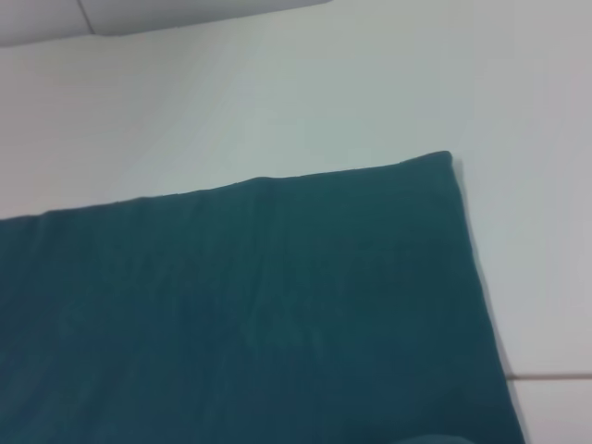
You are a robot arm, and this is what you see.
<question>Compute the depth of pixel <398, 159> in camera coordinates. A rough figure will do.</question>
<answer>Looks like 19 in.</answer>
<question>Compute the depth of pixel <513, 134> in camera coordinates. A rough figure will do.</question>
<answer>Looks like 19 in.</answer>
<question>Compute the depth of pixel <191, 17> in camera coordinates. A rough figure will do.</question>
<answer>Looks like 31 in.</answer>
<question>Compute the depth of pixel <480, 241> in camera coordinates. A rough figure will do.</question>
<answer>Looks like 15 in.</answer>
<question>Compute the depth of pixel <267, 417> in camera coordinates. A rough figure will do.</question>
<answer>Looks like 12 in.</answer>
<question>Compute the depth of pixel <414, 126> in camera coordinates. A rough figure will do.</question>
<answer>Looks like 20 in.</answer>
